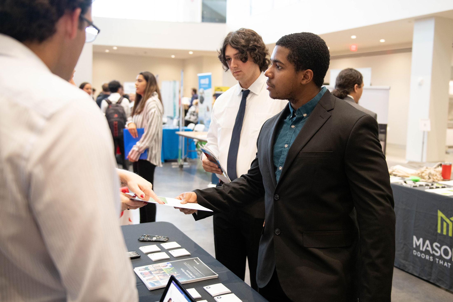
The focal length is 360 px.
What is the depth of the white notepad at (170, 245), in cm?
180.5
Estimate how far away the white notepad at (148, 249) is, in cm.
174.3
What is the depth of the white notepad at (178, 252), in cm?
170.4
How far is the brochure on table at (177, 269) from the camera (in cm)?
149.2
